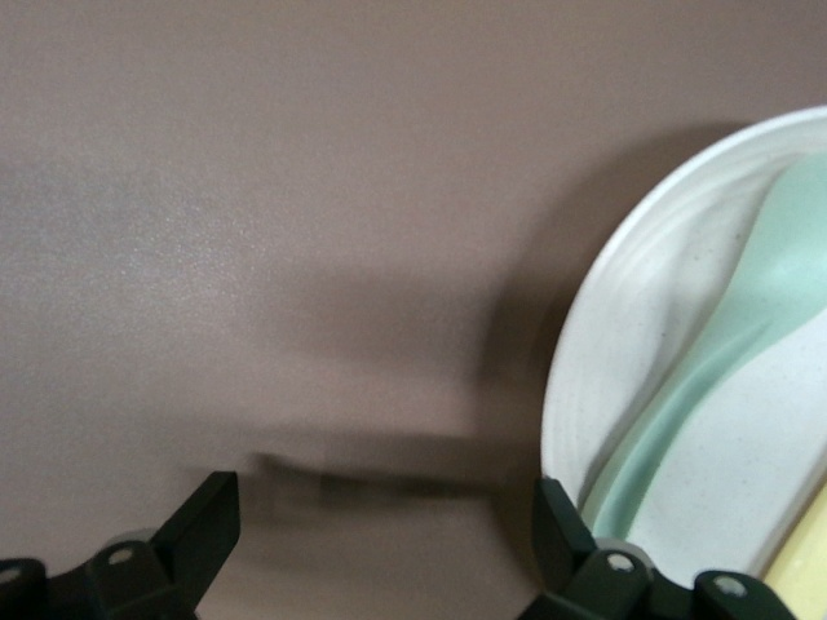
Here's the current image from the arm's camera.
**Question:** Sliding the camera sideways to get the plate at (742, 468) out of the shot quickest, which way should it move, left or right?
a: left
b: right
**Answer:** a: left

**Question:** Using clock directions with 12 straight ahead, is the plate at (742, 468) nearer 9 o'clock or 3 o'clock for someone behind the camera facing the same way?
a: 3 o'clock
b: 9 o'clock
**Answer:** a: 3 o'clock

